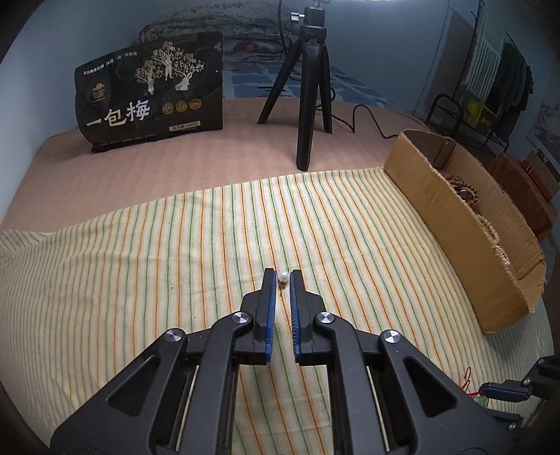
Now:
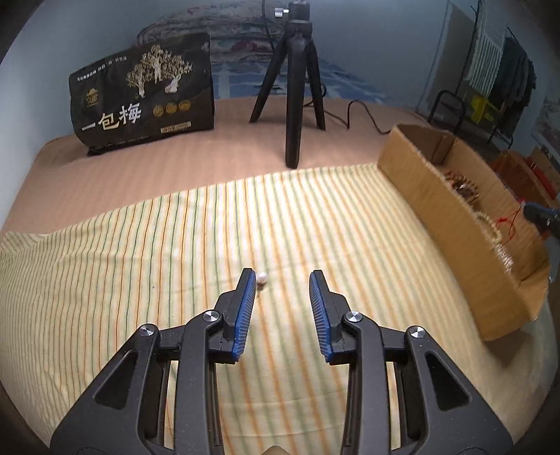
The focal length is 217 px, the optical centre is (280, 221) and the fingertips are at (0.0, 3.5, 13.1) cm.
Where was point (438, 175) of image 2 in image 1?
[443, 179]
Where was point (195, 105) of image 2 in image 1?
[206, 104]
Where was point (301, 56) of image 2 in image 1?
[315, 61]
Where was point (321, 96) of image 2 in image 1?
[330, 100]
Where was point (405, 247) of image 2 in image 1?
[413, 248]
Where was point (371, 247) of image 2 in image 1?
[383, 247]
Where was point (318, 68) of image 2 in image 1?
[329, 73]
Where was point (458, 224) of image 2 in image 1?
[461, 226]
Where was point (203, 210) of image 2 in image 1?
[220, 210]
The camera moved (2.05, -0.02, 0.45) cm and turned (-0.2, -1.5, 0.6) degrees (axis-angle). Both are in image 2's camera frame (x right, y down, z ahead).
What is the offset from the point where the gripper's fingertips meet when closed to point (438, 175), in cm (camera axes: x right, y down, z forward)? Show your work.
Match in image 1: (443, 179)
Lens distortion: too large to triangulate
Estimated depth ~ 15.4 cm
Right of the camera ~ 14.2 cm
Down from the camera ~ -4.2 cm
Offset = (right, down, depth) - fingertips = (14.2, -4.2, 15.4) - (0.0, 3.5, 13.1) = (14.2, -7.7, 2.3) cm
Would closing now pinch that exact spot? no
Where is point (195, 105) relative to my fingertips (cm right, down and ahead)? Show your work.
Match in image 1: (206, 104)
Lens distortion: too large to triangulate
Estimated depth ~ 25.3 cm
Right of the camera ~ -11.8 cm
Down from the camera ~ -16.1 cm
Offset = (right, down, depth) - fingertips = (-11.8, -16.1, 25.3) - (0.0, 3.5, 13.1) = (-11.8, -19.6, 12.2) cm
Would closing now pinch that exact spot? no
